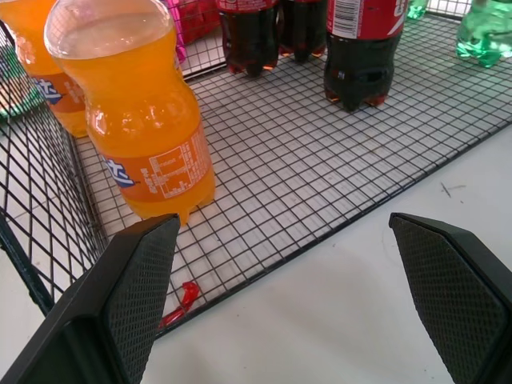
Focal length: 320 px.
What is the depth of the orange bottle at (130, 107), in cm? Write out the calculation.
Actual size ≈ 5.9 cm
Edge pixels: (87, 129), (185, 81)
Size in the image = √((185 − 87)² + (129 − 81)²) = 109 px
Distance from the camera = focal length × actual size ÷ size in the image = 320 × 5.9 ÷ 109 = 17.3 cm
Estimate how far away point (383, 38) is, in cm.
23.8
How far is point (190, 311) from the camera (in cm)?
17.2
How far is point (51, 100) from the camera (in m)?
0.27
